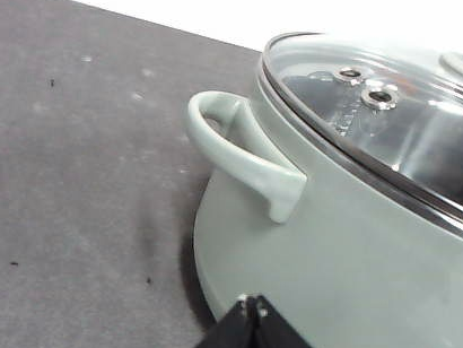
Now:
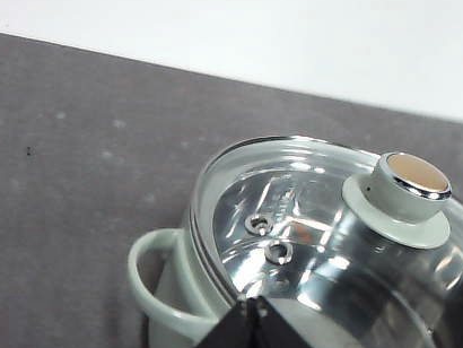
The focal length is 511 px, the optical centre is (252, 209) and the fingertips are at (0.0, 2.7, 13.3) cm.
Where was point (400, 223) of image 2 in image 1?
out of view
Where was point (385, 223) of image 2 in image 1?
out of view
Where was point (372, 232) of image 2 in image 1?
out of view
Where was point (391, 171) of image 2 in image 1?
out of view
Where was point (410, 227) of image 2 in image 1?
out of view
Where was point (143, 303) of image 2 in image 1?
[211, 146]
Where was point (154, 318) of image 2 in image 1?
[225, 164]
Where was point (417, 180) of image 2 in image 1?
out of view
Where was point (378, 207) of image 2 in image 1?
out of view
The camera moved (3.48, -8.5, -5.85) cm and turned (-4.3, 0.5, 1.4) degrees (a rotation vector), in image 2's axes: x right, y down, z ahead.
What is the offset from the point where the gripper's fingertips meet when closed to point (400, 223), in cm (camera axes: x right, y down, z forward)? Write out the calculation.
Same point in image 1: out of view, so can't triangulate
Estimated depth ≈ 29.3 cm
Right of the camera = (x - centre x) × depth / focal length = (400 - 252) × 29.3 / 511 = 8.5 cm
Down from the camera = (y - centre y) × depth / focal length = (223 - 209) × 29.3 / 511 = 0.8 cm
Offset = (right, down, depth) - fingertips = (8.5, 0.8, 29.3) - (0.0, 2.7, 13.3) = (8.5, -1.9, 16.0) cm
If I closed now, would that point be between the fingertips? no
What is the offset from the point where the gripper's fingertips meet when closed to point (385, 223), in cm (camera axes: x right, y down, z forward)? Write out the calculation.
Same point in image 1: out of view, so can't triangulate
Estimated depth ≈ 29.1 cm
Right of the camera = (x - centre x) × depth / focal length = (385 - 252) × 29.1 / 511 = 7.6 cm
Down from the camera = (y - centre y) × depth / focal length = (223 - 209) × 29.1 / 511 = 0.8 cm
Offset = (right, down, depth) - fingertips = (7.6, 0.8, 29.1) - (0.0, 2.7, 13.3) = (7.6, -1.9, 15.8) cm
If I closed now, would that point be between the fingertips? no
